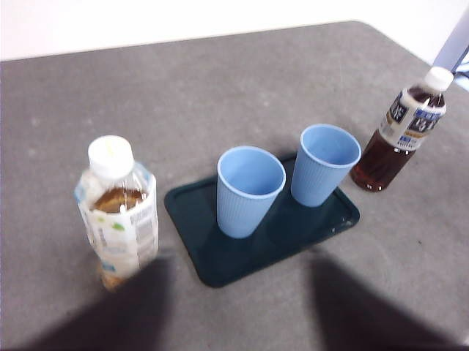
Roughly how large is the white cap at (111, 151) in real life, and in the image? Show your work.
Real span ≈ 3.6 cm
Endpoints: (111, 135), (111, 179)
Span in the image = 179 - 135 = 44 px
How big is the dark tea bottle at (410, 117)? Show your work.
Real span ≈ 21.0 cm
Endpoints: (360, 187), (446, 70)
Span in the image = √((446 - 360)² + (187 - 70)²) = 145 px
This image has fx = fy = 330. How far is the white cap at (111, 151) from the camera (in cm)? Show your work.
Depth = focal length · real span / span in the image = 330 · 3.6 / 44 = 27.0 cm
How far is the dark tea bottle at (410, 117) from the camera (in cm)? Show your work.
Depth = focal length · real span / span in the image = 330 · 21.0 / 145 = 47.8 cm
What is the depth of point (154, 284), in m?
0.10
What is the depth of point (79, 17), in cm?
64.4
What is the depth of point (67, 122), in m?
0.56
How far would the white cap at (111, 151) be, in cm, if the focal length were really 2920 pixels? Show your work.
Depth = focal length · real span / span in the image = 2920 · 3.6 / 44 = 238.9 cm
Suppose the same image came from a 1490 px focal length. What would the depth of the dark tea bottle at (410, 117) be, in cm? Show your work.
Depth = focal length · real span / span in the image = 1490 · 21.0 / 145 = 215.8 cm
